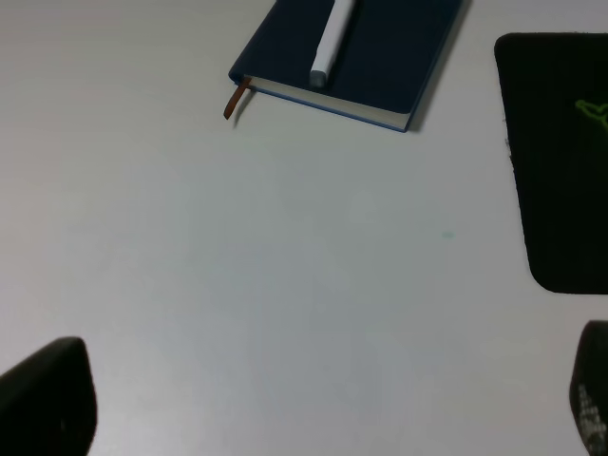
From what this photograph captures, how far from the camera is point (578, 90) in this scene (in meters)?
0.464

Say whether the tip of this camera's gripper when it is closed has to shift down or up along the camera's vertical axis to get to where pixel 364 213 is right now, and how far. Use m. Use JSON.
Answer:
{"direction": "up", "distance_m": 0.043}

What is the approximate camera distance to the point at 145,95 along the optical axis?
0.489 m

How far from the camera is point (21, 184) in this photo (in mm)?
446

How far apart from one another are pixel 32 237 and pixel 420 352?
28.5 cm

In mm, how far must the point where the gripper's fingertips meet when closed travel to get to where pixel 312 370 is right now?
237

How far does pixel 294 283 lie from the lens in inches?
15.23

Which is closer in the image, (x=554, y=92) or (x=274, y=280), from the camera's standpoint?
(x=274, y=280)

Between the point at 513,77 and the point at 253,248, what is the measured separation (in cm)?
25.8

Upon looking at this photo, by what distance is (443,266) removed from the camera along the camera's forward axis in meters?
0.389

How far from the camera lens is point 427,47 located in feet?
1.566

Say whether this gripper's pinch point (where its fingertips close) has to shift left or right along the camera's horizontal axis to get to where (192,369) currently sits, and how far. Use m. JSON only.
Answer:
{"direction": "left", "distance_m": 0.076}

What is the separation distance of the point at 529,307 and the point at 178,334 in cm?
22.6

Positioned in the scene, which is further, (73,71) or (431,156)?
(73,71)

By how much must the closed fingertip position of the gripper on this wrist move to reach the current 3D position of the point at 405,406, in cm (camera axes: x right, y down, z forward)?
(5.3, 7.2, 21.7)

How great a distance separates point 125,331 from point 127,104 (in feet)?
0.676

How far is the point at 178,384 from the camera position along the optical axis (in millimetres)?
354

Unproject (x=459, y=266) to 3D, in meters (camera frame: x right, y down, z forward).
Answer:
(0.101, 0.023, 0.389)

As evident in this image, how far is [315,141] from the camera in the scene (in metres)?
0.453

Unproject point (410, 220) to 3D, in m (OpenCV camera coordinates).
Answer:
(0.072, -0.008, 0.409)

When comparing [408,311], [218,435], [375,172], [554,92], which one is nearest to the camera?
[218,435]

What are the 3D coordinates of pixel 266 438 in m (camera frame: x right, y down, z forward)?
(-0.025, 0.119, 0.334)

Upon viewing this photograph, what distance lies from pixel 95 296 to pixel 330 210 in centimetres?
17.2

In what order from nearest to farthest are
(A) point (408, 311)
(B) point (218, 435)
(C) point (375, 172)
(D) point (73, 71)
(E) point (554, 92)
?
(B) point (218, 435), (A) point (408, 311), (C) point (375, 172), (E) point (554, 92), (D) point (73, 71)

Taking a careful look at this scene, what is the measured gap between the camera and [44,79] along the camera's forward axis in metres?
0.507

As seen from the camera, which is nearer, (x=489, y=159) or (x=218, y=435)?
(x=218, y=435)

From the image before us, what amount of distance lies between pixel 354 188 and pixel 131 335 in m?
0.186
